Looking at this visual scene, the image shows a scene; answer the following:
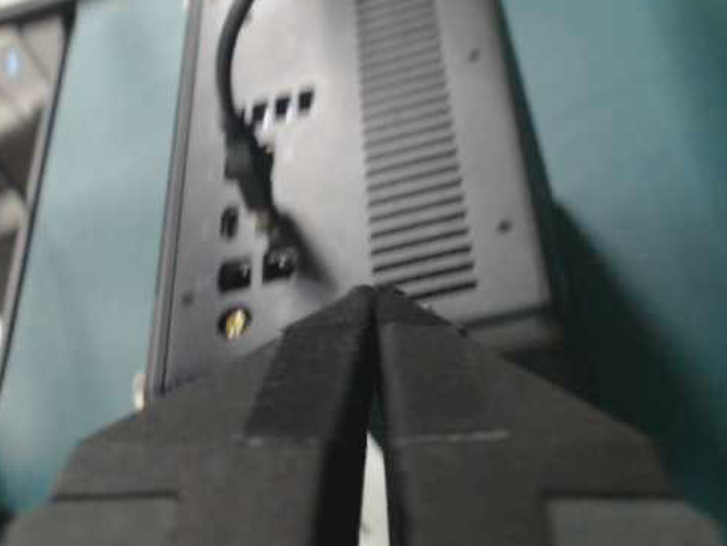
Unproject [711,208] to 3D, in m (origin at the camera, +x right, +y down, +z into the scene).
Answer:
(0.169, -0.031, 0.474)

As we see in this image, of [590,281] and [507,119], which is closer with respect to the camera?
[507,119]

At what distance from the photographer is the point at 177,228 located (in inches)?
12.06

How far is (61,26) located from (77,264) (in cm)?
24.5

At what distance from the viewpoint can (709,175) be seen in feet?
1.59

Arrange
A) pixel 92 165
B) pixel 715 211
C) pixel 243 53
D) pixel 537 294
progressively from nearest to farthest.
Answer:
pixel 537 294, pixel 243 53, pixel 715 211, pixel 92 165

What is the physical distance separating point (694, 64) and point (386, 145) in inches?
11.87

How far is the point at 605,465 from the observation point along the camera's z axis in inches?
3.23

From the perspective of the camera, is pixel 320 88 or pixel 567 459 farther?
pixel 320 88

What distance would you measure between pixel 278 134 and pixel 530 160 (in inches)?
3.24

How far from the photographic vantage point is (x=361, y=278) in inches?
10.65

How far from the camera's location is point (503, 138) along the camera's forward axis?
285mm

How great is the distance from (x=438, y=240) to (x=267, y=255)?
0.169 feet

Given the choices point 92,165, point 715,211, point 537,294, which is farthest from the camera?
point 92,165

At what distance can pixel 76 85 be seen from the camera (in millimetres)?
700

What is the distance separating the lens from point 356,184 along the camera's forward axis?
11.52 inches

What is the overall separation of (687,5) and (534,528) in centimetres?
54.6

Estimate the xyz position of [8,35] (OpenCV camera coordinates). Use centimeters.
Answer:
(-27.1, -18.2, 76.0)

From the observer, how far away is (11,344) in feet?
1.85

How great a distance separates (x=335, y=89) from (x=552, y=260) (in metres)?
0.10

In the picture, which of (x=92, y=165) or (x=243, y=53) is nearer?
(x=243, y=53)

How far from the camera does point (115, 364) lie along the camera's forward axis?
53.2 centimetres

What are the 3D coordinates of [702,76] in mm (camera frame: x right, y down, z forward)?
(183, -106, 526)
